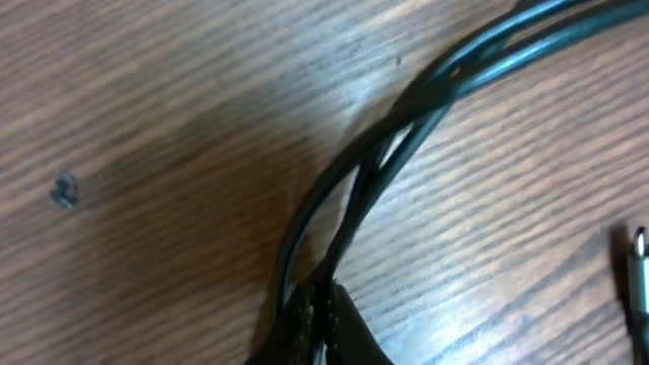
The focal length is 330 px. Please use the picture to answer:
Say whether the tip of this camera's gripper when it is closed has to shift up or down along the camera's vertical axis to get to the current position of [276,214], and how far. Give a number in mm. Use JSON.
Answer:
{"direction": "up", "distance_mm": 24}

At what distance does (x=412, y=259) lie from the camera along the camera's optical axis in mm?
112

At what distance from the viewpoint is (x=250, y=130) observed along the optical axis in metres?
0.10

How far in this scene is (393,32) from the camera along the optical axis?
103 millimetres

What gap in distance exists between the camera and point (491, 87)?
10.7 cm

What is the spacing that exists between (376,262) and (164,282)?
0.230 ft

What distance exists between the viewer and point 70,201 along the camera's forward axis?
10.2cm

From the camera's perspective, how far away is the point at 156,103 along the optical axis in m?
0.10

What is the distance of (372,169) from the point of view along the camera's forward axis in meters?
0.10

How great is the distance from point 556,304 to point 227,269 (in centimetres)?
11.7

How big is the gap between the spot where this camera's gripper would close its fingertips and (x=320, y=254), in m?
0.02

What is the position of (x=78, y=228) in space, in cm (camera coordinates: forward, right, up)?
(10.3, -7.8, -1.4)

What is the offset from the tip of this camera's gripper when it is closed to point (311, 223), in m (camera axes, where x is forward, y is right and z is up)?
(0.012, -0.004, 0.021)

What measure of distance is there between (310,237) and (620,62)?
0.12 m

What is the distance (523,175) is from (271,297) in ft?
0.31

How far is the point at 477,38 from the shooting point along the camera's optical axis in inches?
4.04

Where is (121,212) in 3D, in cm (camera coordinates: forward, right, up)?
(10.3, -6.4, -0.9)

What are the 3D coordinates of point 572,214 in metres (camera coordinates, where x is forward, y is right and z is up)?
(0.114, 0.086, -0.011)

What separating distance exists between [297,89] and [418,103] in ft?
0.12

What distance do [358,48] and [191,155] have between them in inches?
2.44

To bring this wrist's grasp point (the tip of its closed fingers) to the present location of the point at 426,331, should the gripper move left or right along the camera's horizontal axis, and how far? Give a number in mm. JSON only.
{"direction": "right", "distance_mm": 36}

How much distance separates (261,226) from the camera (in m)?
0.11
